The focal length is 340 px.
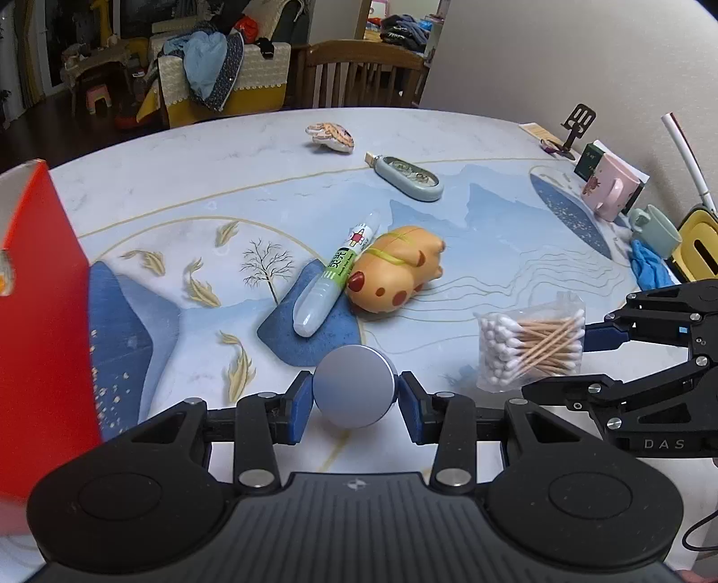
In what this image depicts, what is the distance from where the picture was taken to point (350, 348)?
146 millimetres

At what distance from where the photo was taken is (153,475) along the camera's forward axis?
2.09 inches

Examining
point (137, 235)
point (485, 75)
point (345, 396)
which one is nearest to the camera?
point (345, 396)

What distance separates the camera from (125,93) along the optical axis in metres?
2.035

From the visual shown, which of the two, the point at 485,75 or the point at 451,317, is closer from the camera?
the point at 451,317

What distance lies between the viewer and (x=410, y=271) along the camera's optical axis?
0.224 meters

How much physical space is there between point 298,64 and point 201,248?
1.784 meters

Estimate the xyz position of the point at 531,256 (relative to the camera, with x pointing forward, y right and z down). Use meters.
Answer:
(0.328, 0.190, -0.047)

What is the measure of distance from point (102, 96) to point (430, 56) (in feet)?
9.626

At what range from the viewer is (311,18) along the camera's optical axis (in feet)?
4.514

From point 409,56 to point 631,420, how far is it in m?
1.183

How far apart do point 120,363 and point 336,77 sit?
1.042 meters

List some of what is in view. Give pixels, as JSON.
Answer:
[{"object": "red box", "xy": [41, 323]}]

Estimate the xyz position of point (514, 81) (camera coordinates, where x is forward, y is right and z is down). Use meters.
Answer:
(0.722, 0.444, -0.612)

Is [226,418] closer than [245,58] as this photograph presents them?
Yes

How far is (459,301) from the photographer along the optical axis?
0.876 ft

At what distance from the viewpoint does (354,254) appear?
25.3 cm

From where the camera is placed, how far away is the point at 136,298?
21.3 cm
